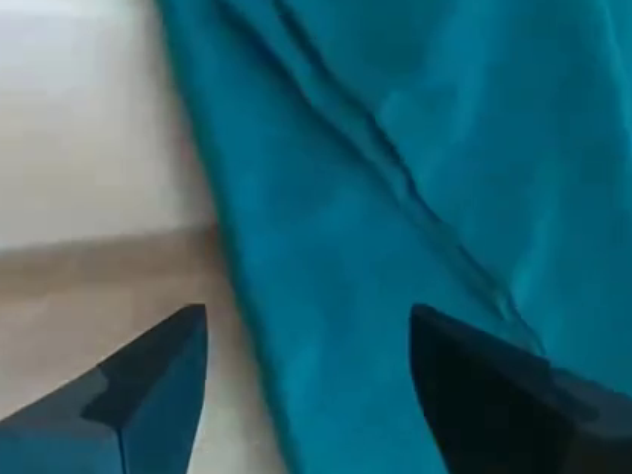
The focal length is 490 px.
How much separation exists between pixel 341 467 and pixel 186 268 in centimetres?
7.4

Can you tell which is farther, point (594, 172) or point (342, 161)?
point (594, 172)

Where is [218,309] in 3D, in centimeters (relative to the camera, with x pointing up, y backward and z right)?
(-1.7, -11.6, -2.4)

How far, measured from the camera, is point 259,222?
0.389 feet

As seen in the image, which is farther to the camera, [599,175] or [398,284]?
[599,175]

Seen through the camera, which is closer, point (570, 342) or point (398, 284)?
point (398, 284)

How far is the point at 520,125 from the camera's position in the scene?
0.559 feet

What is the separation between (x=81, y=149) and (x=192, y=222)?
28 mm

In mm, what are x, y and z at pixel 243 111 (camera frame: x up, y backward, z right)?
(29, -114, -17)

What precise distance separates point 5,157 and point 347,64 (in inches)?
3.24

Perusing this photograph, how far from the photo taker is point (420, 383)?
0.10 meters

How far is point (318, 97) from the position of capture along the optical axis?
12.4 cm

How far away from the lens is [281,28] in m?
0.12

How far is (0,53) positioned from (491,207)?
140mm

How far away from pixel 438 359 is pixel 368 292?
0.155 feet

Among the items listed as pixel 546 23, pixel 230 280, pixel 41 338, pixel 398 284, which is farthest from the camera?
pixel 546 23

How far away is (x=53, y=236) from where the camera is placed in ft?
0.31

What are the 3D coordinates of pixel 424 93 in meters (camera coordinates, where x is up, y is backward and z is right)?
(0.040, -0.142, 0.030)

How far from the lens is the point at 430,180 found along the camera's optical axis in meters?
0.15

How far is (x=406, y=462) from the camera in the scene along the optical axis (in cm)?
15.1

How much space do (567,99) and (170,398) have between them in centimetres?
16.7

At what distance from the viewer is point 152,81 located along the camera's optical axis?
102 mm

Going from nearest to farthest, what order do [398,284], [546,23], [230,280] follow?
[230,280]
[398,284]
[546,23]
